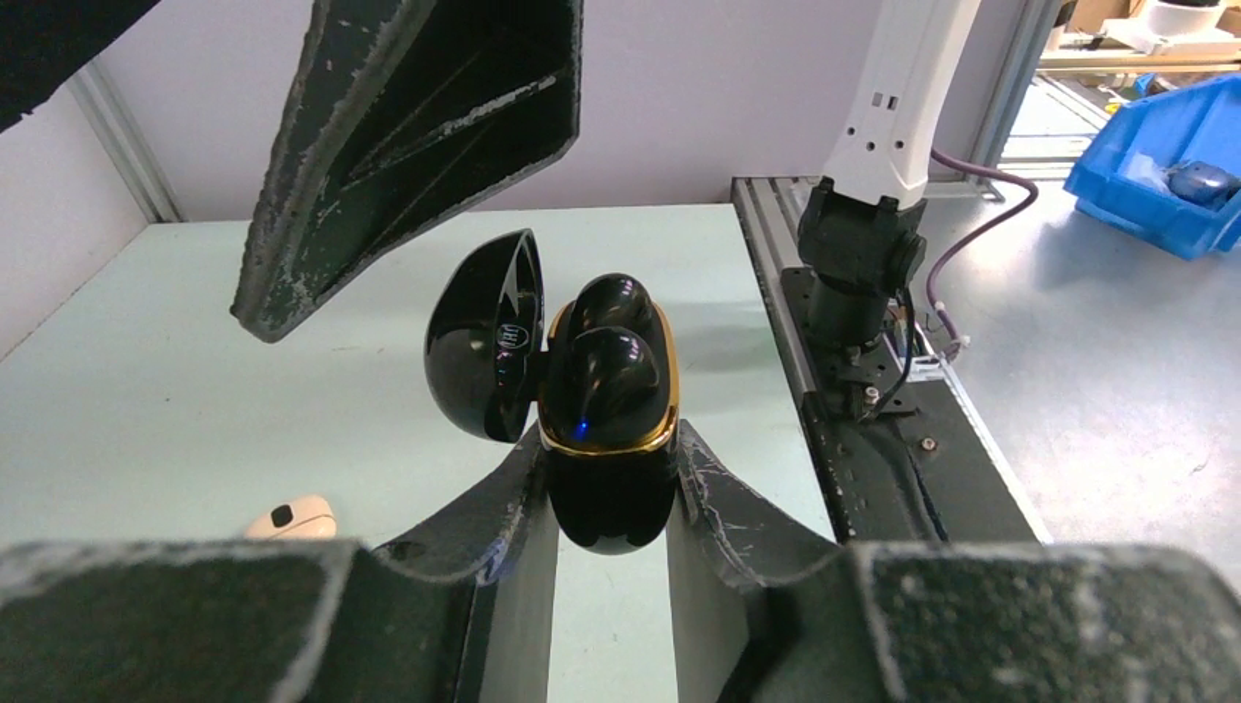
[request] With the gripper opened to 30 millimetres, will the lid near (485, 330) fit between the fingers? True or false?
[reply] true
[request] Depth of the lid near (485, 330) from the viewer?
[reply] 9.6 centimetres
